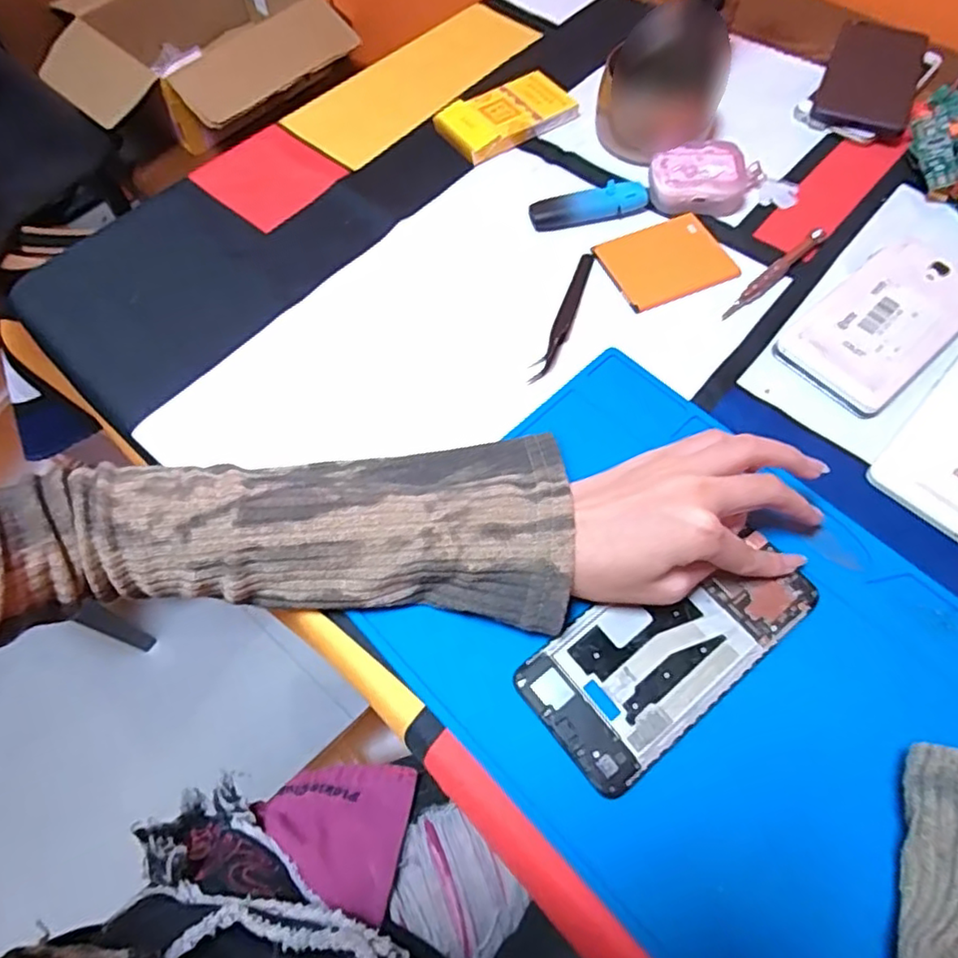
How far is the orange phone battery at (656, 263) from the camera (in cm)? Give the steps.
Edge pixels: (592, 248), (740, 273)
Physical size across the line of sight ≈ 10.2 cm
Apparent size = √((740 - 592)² + (273 - 248)²) = 150 px
Focal length ≈ 640 px
Distance = focal length · physical size / apparent size = 640 · 10.2 / 150 = 43.5 cm
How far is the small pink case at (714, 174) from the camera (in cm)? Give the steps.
Edge pixels: (648, 186), (797, 187)
Physical size across the line of sight ≈ 10.7 cm
Apparent size = √((797 - 648)² + (187 - 186)²) = 149 px
Distance = focal length · physical size / apparent size = 640 · 10.7 / 149 = 46.0 cm
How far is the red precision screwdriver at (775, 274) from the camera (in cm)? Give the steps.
Edge pixels: (722, 318), (825, 229)
Physical size across the line of sight ≈ 9.1 cm
Apparent size = √((825 - 722)² + (318 - 229)²) = 136 px
Distance = focal length · physical size / apparent size = 640 · 9.1 / 136 = 42.8 cm
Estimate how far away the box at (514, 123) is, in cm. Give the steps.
Edge pixels: (448, 142), (563, 89)
Physical size across the line of sight ≈ 10.0 cm
Apparent size = √((563 - 448)² + (142 - 89)²) = 127 px
Distance = focal length · physical size / apparent size = 640 · 10.0 / 127 = 50.4 cm
